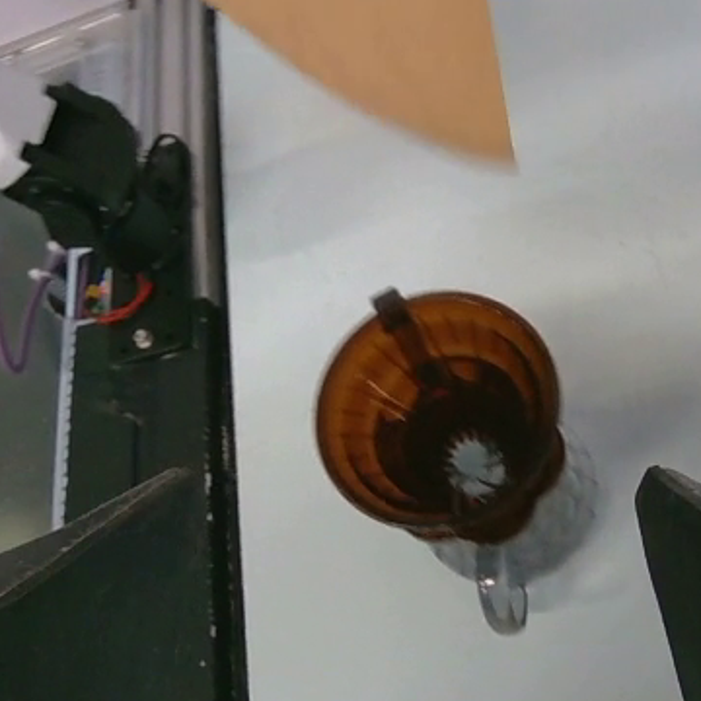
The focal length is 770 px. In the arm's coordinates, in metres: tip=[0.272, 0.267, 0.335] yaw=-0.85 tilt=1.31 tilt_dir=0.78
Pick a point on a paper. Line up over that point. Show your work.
Paper: pixel (380, 10)
Where the gripper would land: (560, 646)
Gap right in the image ≈ -0.008 m
Gap up in the image ≈ 0.126 m
Image right, in the arm's axes = (cos(yaw), sin(yaw)) = (cos(-0.85), sin(-0.85)) = (0.660, -0.751)
Image up, in the arm's axes = (-sin(yaw), cos(yaw)) = (0.751, 0.660)
Move = gap right * image right + gap up * image up = -0.008 * (0.660, -0.751) + 0.126 * (0.751, 0.660) = (0.089, 0.089) m
Goal = tip + move = (0.272, 0.267) + (0.089, 0.089) = (0.361, 0.356) m
Distance to move = sqrt(0.089^2 + 0.089^2) = 0.126 m
Lined up already (within 0.02 m)? 0.126 >= 0.02, so no
